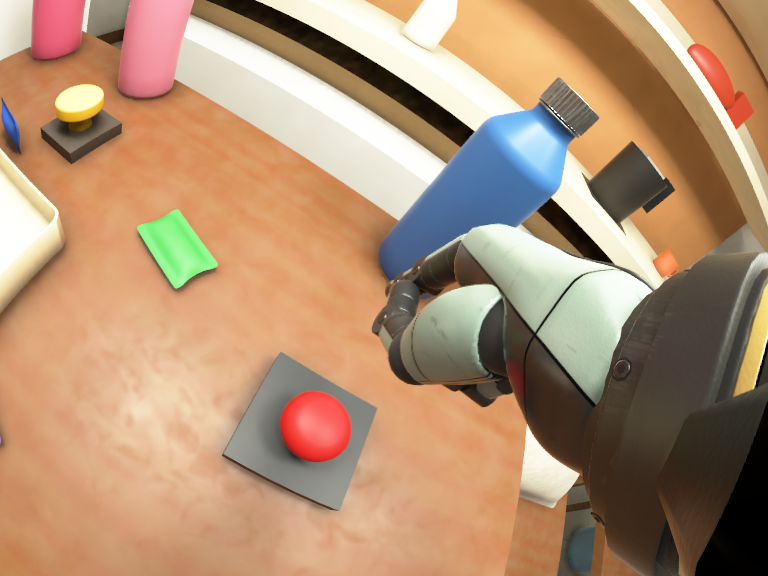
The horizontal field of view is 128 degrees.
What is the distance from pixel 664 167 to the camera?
3.808 ft

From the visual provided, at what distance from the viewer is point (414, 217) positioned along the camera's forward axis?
1.317ft

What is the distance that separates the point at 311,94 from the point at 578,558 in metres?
2.172

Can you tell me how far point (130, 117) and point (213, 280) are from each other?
1.026 ft

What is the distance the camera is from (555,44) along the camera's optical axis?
101.9 cm

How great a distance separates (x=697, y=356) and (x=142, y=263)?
389mm

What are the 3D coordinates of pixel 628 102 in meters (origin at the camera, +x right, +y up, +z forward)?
(1.036, 0.786, 1.054)

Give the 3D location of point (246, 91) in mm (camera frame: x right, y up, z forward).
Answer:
(-377, 538, 787)

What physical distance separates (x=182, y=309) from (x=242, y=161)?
24.3 cm

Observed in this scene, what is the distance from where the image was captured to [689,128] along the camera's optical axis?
3.243 feet

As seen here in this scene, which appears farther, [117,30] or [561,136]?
[117,30]

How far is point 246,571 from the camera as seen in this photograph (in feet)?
0.657

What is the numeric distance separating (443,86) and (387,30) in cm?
26.9

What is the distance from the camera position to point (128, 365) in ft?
0.788

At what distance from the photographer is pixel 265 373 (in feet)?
1.015

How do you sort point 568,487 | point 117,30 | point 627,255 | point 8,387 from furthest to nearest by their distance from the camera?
point 117,30
point 627,255
point 568,487
point 8,387

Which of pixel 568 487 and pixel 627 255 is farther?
pixel 627 255

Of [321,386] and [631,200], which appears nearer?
[321,386]

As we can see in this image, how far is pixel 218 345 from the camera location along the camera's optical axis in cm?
29.8

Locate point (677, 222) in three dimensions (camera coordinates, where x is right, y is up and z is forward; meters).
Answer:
(1.503, 0.335, 1.294)

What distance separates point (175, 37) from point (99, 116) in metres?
0.158

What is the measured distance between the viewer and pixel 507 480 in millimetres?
381

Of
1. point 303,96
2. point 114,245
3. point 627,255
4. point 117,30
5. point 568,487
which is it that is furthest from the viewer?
point 117,30
